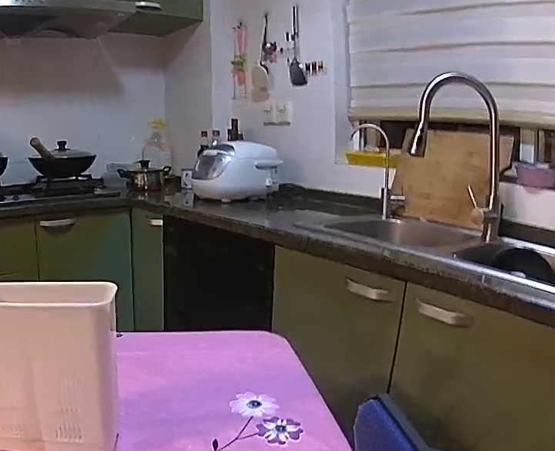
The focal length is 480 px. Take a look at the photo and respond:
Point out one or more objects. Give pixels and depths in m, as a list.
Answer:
- white utensil holder (41, 366): 0.358 m

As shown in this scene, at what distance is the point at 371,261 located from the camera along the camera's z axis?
991 mm

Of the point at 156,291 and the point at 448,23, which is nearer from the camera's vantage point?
the point at 448,23

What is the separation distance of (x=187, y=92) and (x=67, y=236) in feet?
3.384

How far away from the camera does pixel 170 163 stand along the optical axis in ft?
8.113

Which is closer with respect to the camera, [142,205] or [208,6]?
[142,205]

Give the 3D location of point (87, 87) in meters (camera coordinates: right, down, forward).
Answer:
(-0.930, -0.725, 2.228)

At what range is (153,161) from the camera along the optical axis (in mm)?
2431

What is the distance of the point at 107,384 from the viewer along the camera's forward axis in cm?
37.7

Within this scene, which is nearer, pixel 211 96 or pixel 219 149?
pixel 219 149

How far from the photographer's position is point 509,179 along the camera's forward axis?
4.271 feet

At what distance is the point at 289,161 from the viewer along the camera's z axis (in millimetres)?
1982

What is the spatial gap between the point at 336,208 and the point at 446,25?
766 millimetres

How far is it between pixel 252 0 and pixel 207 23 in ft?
0.916

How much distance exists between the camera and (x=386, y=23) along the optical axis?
1.621 metres

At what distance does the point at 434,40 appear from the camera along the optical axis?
4.869 ft

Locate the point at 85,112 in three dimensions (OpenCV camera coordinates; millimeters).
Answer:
(-942, -592, 2229)

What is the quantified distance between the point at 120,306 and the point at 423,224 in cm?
127.3
